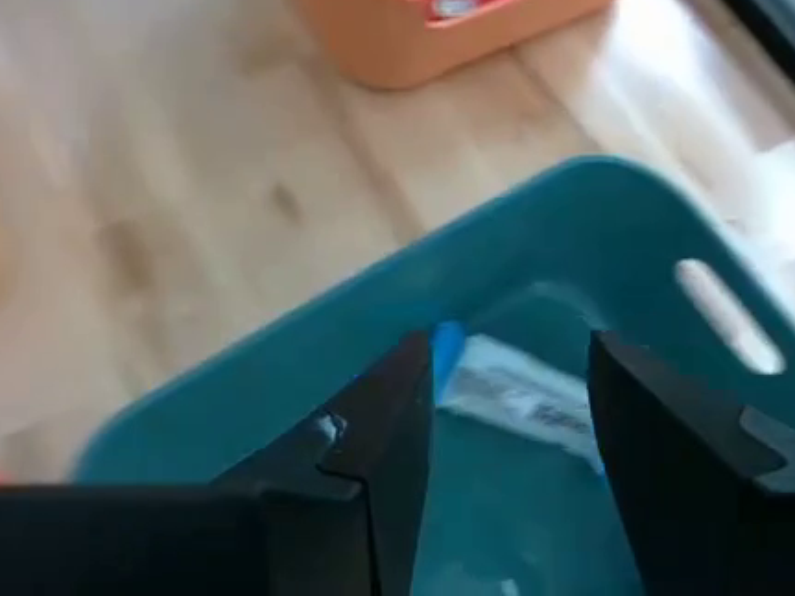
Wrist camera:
Would shoving the teal basket located at (x=622, y=248) leftward bring it closer to the middle of the picture?
Answer: yes
Is it true that the part of the teal basket located at (x=622, y=248) is anywhere but the right half of the image?
Answer: no
